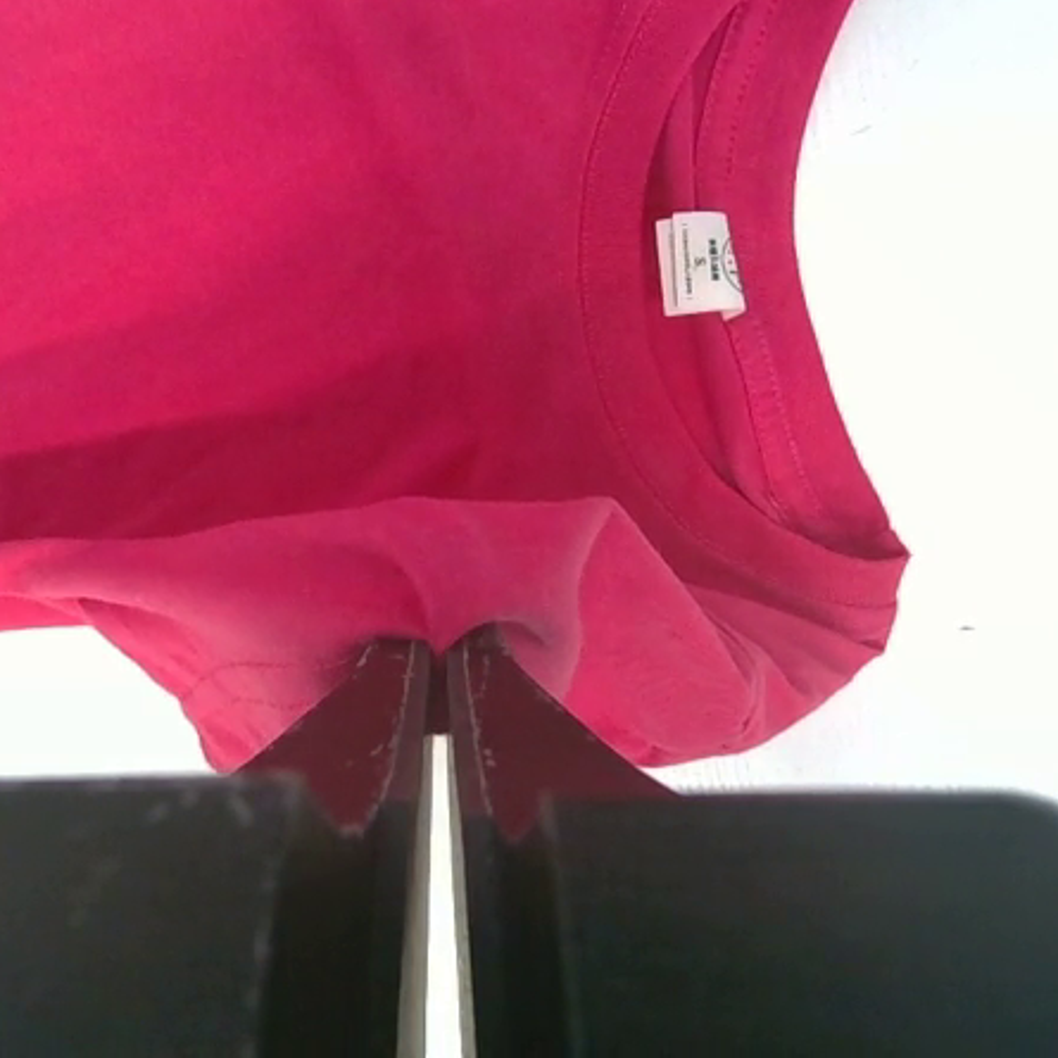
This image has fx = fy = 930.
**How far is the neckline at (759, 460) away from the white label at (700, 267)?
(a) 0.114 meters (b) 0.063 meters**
(b)

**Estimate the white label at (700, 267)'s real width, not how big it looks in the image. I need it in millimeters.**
20 millimeters

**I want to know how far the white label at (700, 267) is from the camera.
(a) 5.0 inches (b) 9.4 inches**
(b)

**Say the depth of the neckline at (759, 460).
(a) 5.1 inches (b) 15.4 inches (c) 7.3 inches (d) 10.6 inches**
(d)

